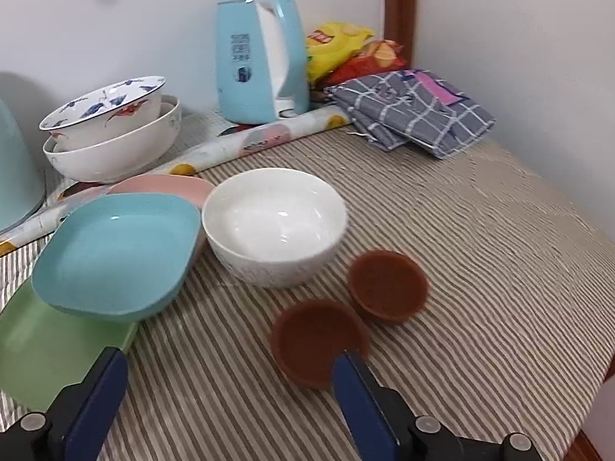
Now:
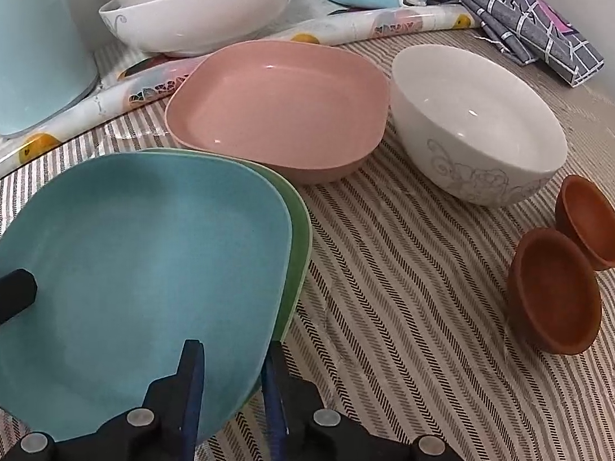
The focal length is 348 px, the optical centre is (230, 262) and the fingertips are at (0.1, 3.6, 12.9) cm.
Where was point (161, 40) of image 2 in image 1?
[84, 175]
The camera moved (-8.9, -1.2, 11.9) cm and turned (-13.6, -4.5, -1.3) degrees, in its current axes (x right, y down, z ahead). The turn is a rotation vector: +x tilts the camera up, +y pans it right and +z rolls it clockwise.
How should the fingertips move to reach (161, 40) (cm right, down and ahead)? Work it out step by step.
Same point in image 1: (84, 175)
Lens distortion: too large to triangulate
Estimated depth: about 24.6 cm
Right of the camera: about -5.8 cm
Down from the camera: about -18.8 cm
Offset = (right, down, depth) - fingertips = (-5.8, -18.8, 24.6) - (0.1, 3.6, 12.9) = (-5.9, -22.4, 11.7) cm
Would closing now pinch that exact spot? no
